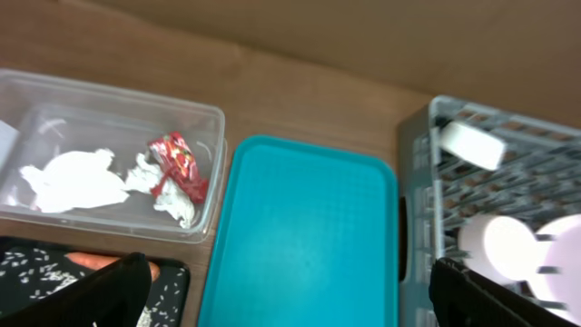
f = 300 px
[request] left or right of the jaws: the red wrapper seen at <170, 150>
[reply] left
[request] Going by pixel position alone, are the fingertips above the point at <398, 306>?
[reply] yes
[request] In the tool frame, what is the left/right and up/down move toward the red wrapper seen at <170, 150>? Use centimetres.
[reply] 19.7 centimetres left; 11.8 centimetres down
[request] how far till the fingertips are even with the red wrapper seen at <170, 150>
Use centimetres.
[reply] roughly 36.9 centimetres
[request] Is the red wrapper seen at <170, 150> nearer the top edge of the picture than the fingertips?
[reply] yes
